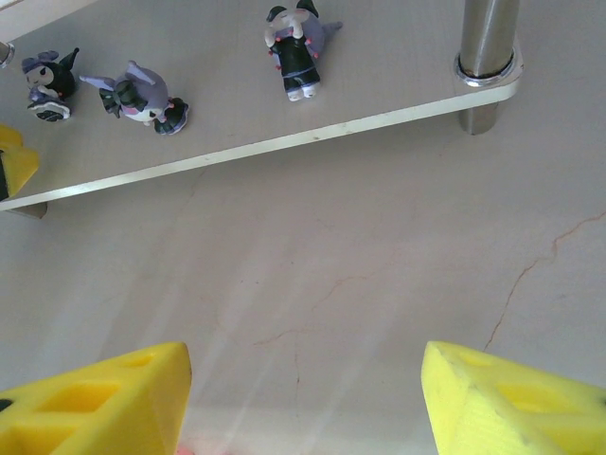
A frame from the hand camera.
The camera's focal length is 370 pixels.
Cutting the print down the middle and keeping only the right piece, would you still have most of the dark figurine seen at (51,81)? no
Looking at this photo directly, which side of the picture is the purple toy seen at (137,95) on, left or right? left
